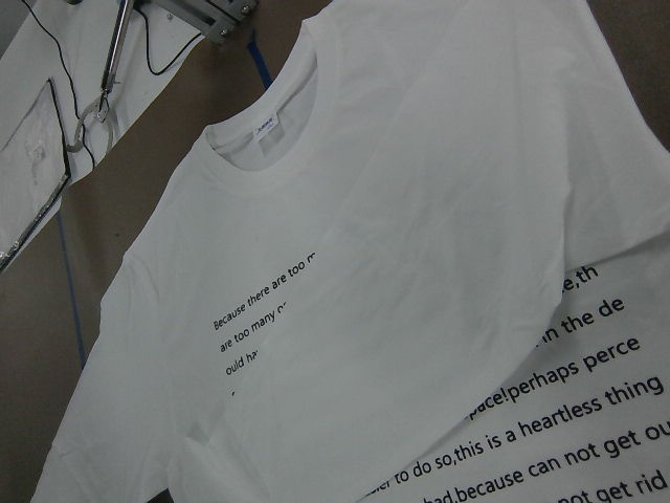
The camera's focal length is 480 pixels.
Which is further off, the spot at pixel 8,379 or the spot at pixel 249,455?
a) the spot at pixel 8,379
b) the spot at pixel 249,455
a
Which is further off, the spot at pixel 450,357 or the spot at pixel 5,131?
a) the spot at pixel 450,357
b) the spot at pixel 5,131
b
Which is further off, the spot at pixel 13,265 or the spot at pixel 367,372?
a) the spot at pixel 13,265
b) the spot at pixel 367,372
a
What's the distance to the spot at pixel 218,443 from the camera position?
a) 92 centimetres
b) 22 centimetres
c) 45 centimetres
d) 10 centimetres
c
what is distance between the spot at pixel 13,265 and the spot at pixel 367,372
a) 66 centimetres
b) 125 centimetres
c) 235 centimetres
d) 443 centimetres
a
